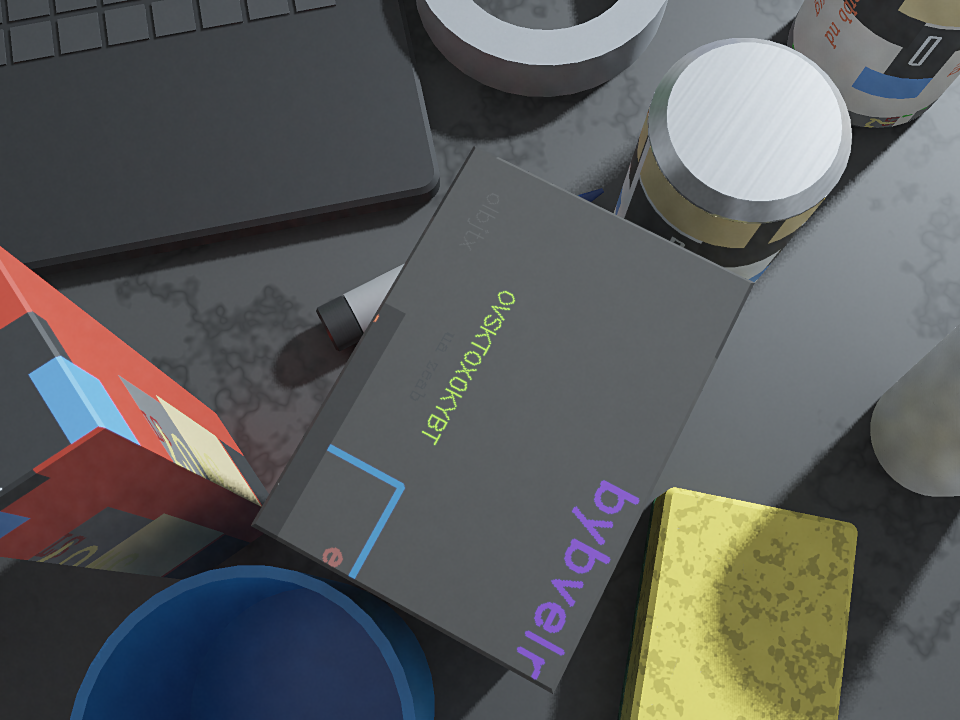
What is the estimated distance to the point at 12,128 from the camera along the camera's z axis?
1.271 ft

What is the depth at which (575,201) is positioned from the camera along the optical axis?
0.216 m

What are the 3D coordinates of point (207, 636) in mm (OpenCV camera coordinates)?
(-92, 93, 333)

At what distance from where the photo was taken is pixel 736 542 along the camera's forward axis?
329mm

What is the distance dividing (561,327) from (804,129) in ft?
0.312

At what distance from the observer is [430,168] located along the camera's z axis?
38.3 cm

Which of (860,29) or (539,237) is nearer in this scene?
(539,237)

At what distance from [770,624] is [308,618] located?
0.517 ft

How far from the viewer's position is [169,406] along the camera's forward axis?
27.6cm

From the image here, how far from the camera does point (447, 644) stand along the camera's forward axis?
0.350 m

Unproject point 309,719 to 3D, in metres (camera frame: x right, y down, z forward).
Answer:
(-0.059, 0.124, 0.340)

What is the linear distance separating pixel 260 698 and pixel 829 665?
19.1 cm

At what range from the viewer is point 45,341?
0.190 metres

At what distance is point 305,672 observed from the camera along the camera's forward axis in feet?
1.129

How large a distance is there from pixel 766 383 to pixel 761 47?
0.151 metres

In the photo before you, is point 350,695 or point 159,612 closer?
point 159,612

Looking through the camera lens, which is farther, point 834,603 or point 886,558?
point 886,558

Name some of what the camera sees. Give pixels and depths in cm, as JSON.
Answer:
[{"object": "box", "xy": [507, 415], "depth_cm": 20.4}]
